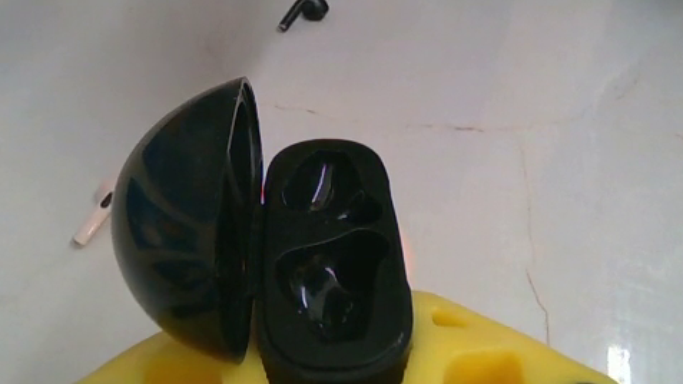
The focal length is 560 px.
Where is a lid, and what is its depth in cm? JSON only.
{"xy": [188, 195], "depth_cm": 6.9}
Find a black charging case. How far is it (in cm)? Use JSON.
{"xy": [212, 245], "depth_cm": 6.5}
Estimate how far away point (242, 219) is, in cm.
7.8
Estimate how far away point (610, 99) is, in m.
0.29
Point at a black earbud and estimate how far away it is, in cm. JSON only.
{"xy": [311, 6], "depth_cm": 33.0}
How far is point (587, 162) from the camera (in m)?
0.26
